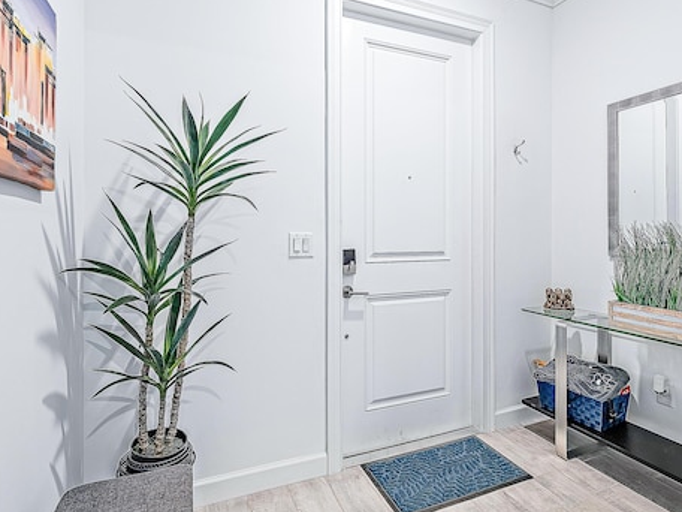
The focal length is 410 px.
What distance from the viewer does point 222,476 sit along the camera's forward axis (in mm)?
1854

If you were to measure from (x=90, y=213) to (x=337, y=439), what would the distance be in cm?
150

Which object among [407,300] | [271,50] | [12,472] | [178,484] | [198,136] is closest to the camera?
[12,472]

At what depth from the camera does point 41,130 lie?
112 cm

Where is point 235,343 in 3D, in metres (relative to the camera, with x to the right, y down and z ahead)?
(-0.46, 0.38, 1.85)

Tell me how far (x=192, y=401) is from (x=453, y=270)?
5.03 ft

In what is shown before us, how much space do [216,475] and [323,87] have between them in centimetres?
183

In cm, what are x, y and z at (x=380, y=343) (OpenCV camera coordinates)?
(22, 47, 225)

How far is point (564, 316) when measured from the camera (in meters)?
2.12

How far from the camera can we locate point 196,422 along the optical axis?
1800 millimetres

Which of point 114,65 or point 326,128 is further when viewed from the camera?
point 326,128

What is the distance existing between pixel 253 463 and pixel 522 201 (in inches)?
81.0

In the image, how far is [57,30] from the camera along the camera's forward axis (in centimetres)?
130

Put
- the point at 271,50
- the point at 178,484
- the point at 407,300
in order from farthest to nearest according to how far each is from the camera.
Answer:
the point at 407,300 > the point at 271,50 > the point at 178,484

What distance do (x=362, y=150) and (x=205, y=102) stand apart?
0.80 meters

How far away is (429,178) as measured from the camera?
233 centimetres

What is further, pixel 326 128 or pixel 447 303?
pixel 447 303

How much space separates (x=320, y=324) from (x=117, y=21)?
154cm

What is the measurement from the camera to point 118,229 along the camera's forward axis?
5.33ft

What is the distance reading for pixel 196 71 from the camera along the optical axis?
69.0 inches

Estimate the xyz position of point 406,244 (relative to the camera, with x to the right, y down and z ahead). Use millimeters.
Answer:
(366, -66, 2291)

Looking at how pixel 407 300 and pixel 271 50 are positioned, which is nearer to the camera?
pixel 271 50

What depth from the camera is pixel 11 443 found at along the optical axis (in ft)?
3.18
